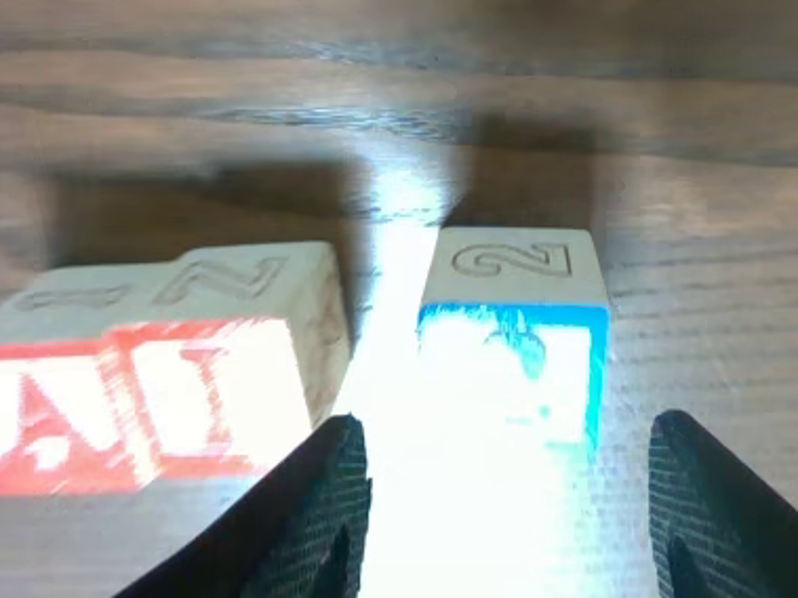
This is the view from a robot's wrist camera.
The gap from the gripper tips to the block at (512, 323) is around 2 centimetres.
